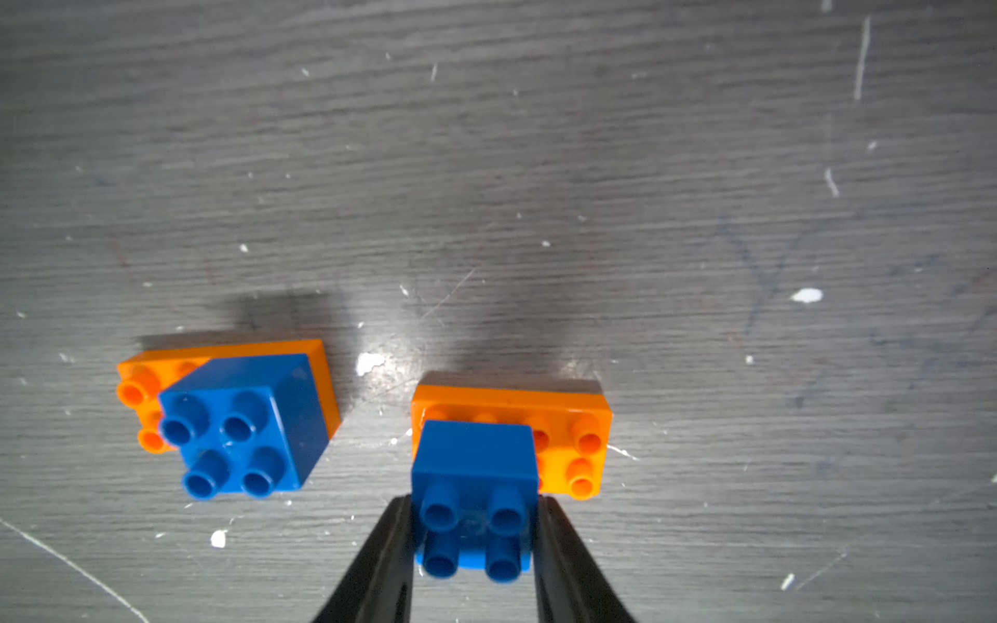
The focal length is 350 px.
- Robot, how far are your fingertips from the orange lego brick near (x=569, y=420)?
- ~34 mm
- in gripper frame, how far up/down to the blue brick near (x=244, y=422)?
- 23 mm up
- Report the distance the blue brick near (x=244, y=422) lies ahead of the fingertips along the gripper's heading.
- ~7 mm
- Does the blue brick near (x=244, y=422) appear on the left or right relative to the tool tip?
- left
